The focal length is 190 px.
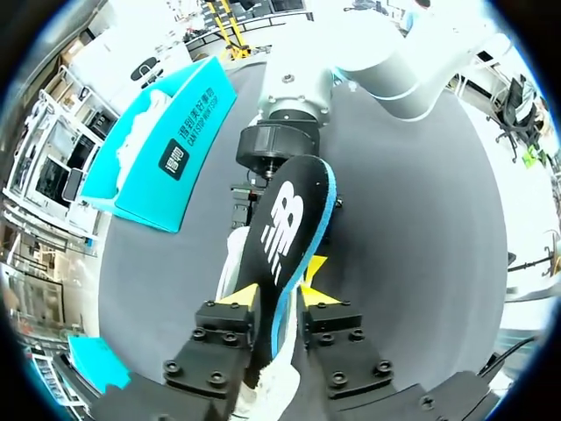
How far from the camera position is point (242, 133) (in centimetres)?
14.9

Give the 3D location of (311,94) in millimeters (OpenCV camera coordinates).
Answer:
(36, -132, 170)

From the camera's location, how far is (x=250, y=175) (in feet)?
0.98

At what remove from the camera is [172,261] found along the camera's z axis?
0.919 ft

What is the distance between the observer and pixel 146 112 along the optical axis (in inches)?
12.52

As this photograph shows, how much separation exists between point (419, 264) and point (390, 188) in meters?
0.12

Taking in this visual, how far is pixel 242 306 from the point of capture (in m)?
0.08

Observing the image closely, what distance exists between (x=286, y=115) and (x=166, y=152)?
0.20m

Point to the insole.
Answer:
[294, 219]

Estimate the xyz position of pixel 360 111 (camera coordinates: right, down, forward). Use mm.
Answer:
(163, -206, 303)

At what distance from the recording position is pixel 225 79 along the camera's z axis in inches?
13.24

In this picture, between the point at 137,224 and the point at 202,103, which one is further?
the point at 137,224

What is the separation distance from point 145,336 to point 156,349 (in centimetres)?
4.0

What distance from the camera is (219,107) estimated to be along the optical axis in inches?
13.64

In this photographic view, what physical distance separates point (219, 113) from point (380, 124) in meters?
0.34

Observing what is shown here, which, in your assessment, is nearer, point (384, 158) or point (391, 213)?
point (391, 213)

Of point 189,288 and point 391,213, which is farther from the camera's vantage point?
point 189,288

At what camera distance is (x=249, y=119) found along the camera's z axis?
13.91 inches
